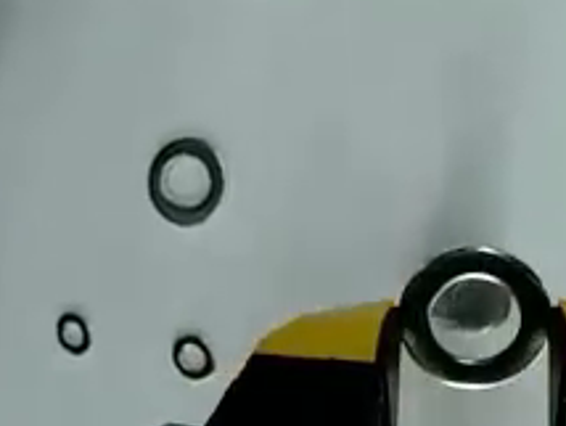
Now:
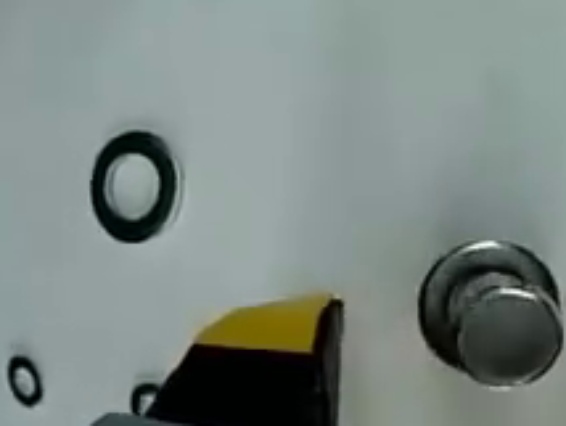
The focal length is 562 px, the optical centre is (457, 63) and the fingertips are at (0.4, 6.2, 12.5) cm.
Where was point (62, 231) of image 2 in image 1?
[117, 213]
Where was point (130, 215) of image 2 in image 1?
[184, 203]
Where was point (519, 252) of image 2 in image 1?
[494, 258]
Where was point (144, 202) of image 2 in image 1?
[196, 194]
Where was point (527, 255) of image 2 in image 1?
[501, 260]
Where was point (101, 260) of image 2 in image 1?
[153, 239]
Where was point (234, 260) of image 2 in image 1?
[271, 249]
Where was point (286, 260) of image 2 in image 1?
[313, 252]
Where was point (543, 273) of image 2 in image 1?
[514, 276]
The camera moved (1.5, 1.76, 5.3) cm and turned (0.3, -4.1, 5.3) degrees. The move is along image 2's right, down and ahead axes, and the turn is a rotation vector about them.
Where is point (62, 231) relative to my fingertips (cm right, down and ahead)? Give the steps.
Same point in image 1: (117, 213)
Lens distortion: too large to triangulate
Depth: about 14.7 cm
Right of the camera: about -13.2 cm
Down from the camera: about 5.6 cm
Offset = (right, down, depth) - fingertips = (-13.2, 5.6, 14.7) - (0.4, 6.2, 12.5) = (-13.6, -0.6, 2.2) cm
If I closed now, would that point be between the fingertips? no
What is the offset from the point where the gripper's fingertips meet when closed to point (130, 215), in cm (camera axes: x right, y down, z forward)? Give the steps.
Same point in image 1: (184, 203)
Lens distortion: too large to triangulate
Depth: about 14.9 cm
Right of the camera: about -10.2 cm
Down from the camera: about 4.8 cm
Offset = (right, down, depth) - fingertips = (-10.2, 4.8, 14.9) - (0.4, 6.2, 12.5) = (-10.6, -1.4, 2.4) cm
If I closed now, would that point be between the fingertips? no
